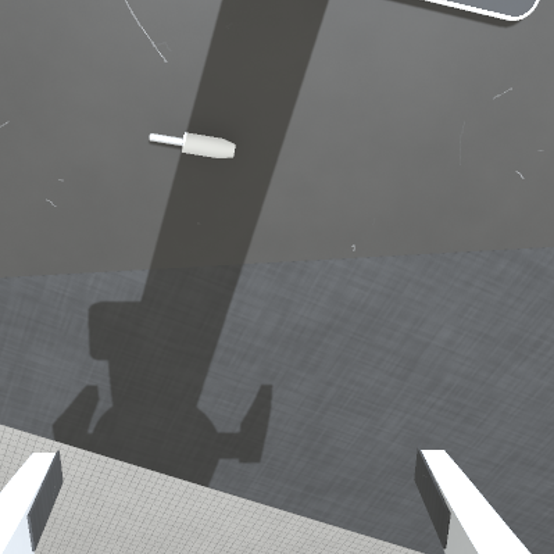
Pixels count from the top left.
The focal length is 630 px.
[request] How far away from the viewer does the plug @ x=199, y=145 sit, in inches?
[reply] Depth: 12.9 inches.
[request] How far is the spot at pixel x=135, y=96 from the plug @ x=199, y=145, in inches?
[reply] 1.6 inches or so.
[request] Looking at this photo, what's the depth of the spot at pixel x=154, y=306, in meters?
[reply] That's 0.389 meters.
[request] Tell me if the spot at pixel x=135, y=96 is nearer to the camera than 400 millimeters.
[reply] Yep.
